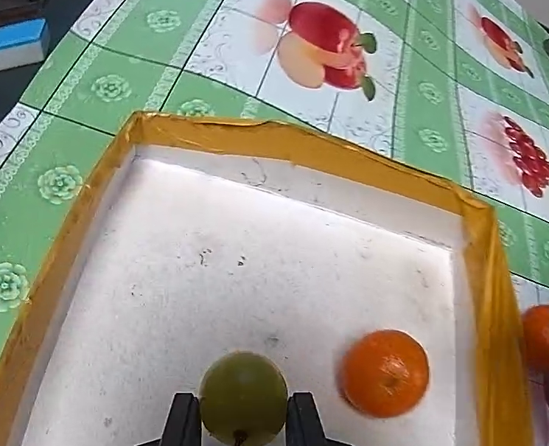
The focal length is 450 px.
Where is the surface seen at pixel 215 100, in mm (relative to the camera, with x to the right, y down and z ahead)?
(-33, -71, 254)

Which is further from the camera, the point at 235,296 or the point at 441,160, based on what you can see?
the point at 441,160

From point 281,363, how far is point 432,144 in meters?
0.200

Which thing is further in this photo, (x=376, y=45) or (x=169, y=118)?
(x=376, y=45)

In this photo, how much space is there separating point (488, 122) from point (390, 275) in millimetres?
209

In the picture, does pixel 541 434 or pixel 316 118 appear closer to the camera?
pixel 541 434

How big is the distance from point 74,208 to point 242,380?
9.6 cm

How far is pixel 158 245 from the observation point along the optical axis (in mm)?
200

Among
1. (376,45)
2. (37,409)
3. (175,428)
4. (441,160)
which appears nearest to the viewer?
(175,428)

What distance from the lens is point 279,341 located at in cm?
18.8

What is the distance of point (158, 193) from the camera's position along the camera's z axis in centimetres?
21.6

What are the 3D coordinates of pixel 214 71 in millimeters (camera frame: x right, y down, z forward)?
(-35, -92, 262)

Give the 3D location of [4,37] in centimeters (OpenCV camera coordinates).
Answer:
(-17.7, -13.3, 25.1)

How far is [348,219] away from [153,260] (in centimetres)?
10.3

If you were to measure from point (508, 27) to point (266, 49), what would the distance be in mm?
389

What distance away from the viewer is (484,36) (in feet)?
1.438

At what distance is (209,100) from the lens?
253 mm

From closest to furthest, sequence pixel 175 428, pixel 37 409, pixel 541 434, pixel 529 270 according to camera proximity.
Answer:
1. pixel 175 428
2. pixel 37 409
3. pixel 541 434
4. pixel 529 270

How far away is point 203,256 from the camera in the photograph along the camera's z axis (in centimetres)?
20.3

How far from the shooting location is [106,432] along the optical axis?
0.485ft

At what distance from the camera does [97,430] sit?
0.147 m

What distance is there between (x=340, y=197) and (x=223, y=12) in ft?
0.515

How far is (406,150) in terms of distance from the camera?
29.5 centimetres
